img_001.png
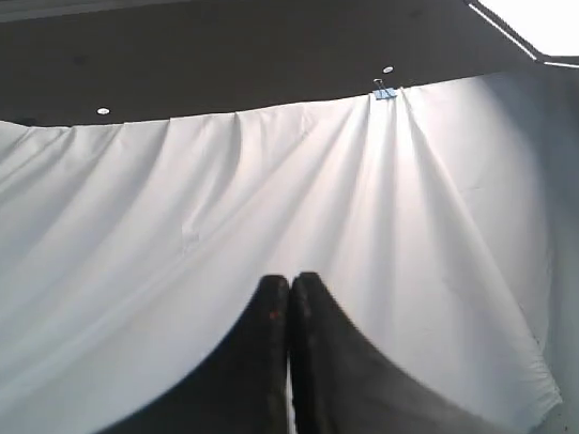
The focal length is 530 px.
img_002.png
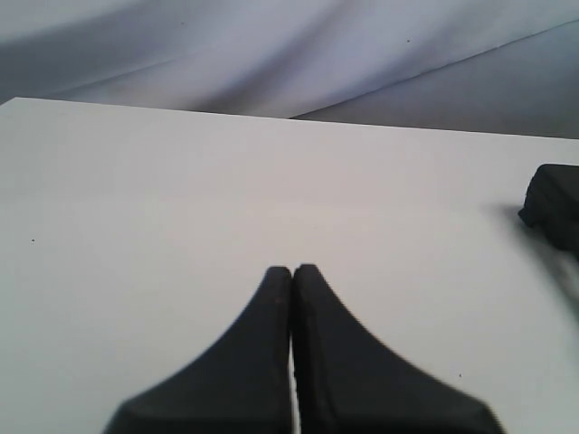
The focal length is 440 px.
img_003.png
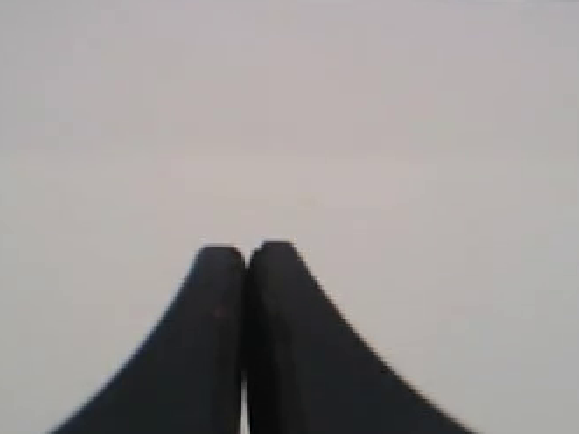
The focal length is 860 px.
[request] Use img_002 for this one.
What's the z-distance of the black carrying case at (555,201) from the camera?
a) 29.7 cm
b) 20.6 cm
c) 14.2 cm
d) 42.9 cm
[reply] d
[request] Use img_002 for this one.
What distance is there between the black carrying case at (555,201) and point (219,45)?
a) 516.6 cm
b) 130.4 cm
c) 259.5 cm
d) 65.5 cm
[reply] d
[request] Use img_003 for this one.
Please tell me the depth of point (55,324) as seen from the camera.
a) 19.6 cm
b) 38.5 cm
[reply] b
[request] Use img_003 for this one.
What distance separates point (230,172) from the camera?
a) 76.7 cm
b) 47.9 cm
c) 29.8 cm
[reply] b
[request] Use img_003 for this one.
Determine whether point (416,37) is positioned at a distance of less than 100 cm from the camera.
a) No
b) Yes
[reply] b
